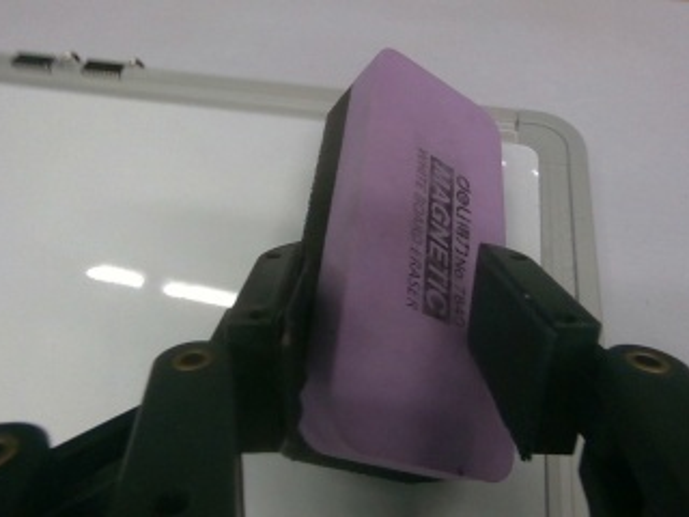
- In this picture, how far from the camera is the purple eraser at (416, 259) in meters?
- 0.103 metres
- Find the depth of the spot at (414, 367). Measure in meters.
- 0.092 metres
- Is the distance from the camera to the spot at (296, 169) greater than the distance to the spot at (302, 259)?
- yes
